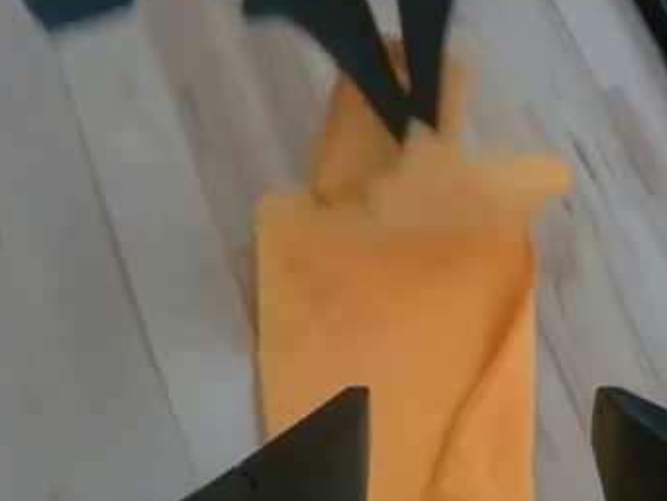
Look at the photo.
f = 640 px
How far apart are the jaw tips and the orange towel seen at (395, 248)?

Around 22.7 cm, I'd say.

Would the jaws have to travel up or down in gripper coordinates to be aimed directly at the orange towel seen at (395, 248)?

Move down.

